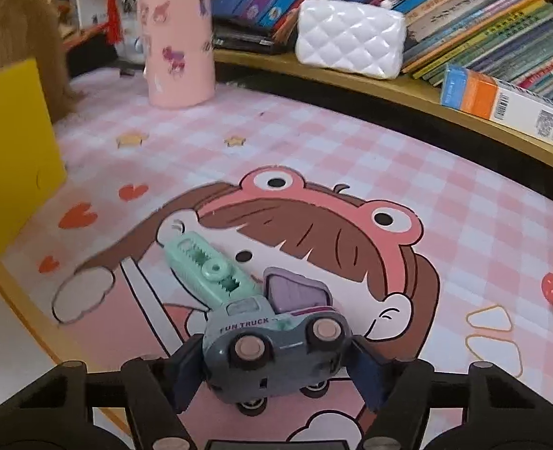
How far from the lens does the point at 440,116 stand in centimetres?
34.1

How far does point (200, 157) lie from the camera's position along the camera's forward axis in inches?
12.12

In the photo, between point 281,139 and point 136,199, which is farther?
point 281,139

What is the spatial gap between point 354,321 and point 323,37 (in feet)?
1.086

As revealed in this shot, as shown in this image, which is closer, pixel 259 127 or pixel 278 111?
pixel 259 127

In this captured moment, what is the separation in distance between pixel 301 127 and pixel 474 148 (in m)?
0.190

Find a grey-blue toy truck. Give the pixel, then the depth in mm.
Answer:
[274, 346], 111 mm

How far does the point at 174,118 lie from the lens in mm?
379

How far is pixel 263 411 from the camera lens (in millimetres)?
141

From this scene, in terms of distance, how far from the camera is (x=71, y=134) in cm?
36.6

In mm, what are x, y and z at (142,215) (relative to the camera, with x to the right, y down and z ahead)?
(-96, -8, 245)

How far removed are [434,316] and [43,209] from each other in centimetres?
30.0

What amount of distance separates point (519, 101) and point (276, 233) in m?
0.291

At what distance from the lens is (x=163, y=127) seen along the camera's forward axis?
0.363 metres

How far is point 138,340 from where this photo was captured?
0.168 m

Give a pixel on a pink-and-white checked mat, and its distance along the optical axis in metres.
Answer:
(335,153), 0.318 metres

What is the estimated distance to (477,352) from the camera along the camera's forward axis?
0.163 metres

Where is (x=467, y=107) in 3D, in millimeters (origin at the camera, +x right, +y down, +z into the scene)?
(198, -126, 323)

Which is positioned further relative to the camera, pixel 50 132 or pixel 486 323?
pixel 50 132
